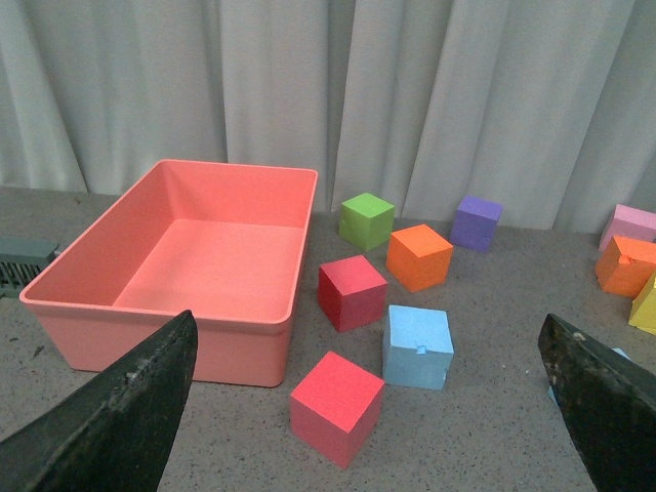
Operator: Looking at this photo, would you say pixel (x=477, y=279) is nearer to the camera than pixel (x=40, y=120)?
Robot: Yes.
Operator: How far is pixel (x=133, y=142) from me, looking through this camera?
Robot: Approx. 71.1 cm.
Operator: Estimate depth: pixel (x=197, y=388).
Robot: Approx. 40.7 cm.
Operator: Estimate how far from the lens pixel (x=96, y=107) is.
Robot: Approx. 68.2 cm.
